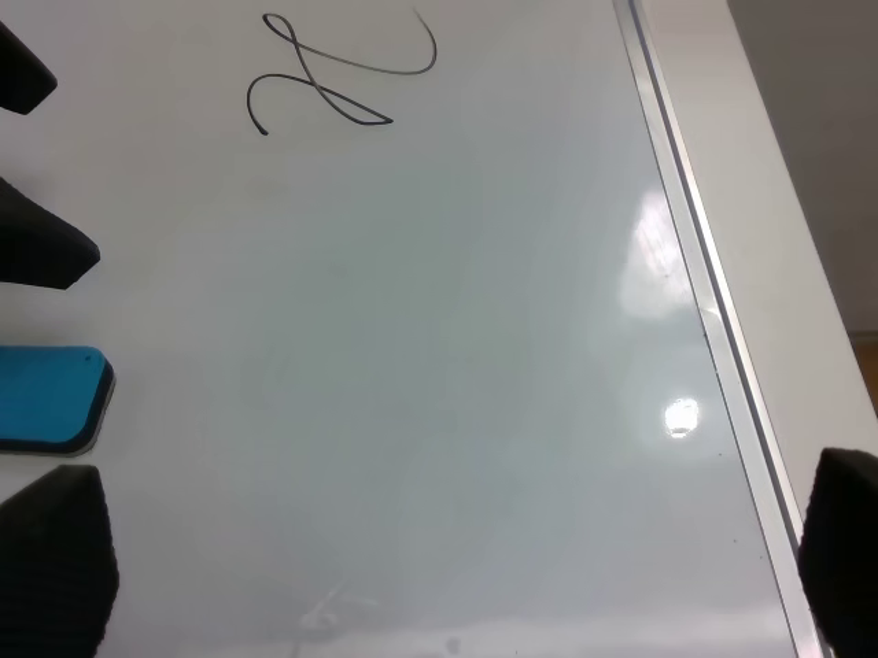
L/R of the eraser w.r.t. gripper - left
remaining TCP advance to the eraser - 27.4 cm
